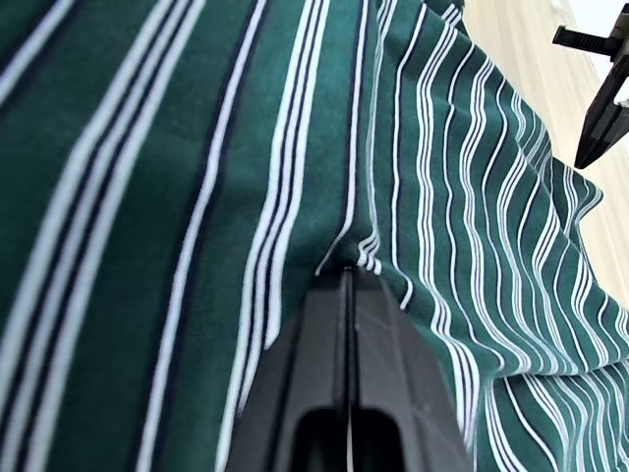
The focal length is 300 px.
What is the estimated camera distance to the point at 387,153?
0.144m

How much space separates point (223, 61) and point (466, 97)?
0.539ft

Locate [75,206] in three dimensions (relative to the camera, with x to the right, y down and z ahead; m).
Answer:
(-0.060, -0.012, 0.072)

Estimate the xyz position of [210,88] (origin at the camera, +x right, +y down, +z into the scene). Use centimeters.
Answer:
(-3.4, -5.0, 9.1)

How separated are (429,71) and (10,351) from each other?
8.52 inches

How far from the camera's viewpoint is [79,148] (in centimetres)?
7.3

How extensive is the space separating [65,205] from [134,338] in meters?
0.036

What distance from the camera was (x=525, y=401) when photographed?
144mm

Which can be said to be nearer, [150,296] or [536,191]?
[150,296]

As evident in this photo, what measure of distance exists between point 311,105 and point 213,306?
72 millimetres

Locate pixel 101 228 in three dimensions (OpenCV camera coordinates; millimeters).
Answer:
(-55, -6, 74)

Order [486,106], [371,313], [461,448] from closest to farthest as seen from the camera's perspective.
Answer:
[461,448], [371,313], [486,106]

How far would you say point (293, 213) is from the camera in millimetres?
91

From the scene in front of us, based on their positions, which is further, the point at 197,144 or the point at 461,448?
the point at 197,144

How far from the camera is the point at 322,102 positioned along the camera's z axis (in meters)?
0.102

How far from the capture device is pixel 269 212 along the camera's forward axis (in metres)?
0.089

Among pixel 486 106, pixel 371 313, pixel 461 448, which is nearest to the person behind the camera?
pixel 461 448

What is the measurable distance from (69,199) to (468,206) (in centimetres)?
17.8

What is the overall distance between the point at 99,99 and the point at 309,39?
0.070 meters

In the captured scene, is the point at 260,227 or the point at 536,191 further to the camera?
the point at 536,191

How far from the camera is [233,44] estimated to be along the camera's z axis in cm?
9.8

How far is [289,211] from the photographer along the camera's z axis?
0.298ft

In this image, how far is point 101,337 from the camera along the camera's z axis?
0.234ft
